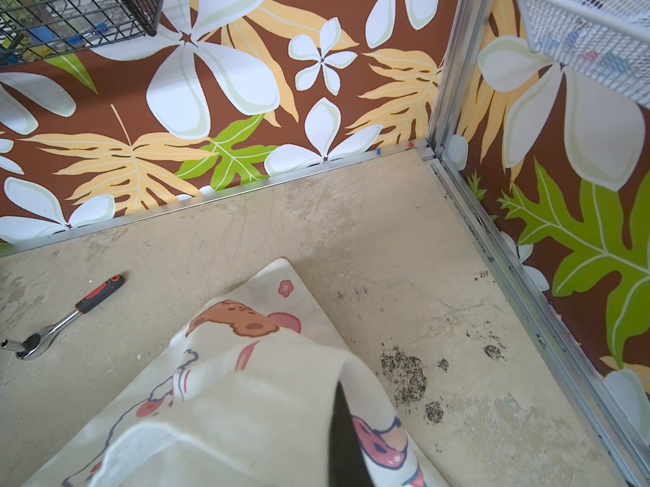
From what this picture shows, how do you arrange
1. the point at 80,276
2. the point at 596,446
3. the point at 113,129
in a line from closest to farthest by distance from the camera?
the point at 596,446, the point at 113,129, the point at 80,276

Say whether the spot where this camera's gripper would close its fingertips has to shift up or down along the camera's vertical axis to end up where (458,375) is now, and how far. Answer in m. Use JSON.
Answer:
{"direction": "down", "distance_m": 0.090}

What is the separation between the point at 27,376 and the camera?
1.177 feet

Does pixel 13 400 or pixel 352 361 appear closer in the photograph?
pixel 352 361

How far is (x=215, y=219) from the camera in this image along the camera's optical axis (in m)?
0.466

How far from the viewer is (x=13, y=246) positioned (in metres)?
0.506

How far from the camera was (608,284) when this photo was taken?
0.988 ft

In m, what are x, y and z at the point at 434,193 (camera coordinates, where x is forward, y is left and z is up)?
(0.450, -0.178, 0.076)

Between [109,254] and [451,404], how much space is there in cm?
54.1

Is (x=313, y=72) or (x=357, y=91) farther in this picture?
(x=357, y=91)

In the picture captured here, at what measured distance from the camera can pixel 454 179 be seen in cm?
51.6

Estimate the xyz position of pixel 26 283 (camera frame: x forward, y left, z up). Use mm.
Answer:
(436, 487, -60)

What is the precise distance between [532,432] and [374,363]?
166 mm

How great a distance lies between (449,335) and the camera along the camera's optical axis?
0.338m

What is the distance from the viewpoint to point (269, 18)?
343 mm

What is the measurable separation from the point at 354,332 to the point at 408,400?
90mm

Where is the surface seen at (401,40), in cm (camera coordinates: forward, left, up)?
(40.1, -11.2, 27.7)

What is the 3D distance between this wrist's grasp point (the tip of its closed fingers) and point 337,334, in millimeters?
260

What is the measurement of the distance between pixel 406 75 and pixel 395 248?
0.265 metres

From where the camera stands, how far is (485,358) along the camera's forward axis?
0.322 meters

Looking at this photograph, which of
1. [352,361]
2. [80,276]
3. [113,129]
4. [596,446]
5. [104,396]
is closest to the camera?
[352,361]

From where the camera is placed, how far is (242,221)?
45.8cm

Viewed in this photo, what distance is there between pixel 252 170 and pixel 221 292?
0.230 m

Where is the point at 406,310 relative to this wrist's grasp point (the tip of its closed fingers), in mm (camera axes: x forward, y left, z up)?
(262, -106, -31)

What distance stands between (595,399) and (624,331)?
0.081m

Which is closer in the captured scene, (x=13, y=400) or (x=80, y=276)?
(x=13, y=400)

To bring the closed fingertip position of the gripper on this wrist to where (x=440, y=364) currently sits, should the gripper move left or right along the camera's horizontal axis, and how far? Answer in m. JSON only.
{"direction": "right", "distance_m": 0.136}
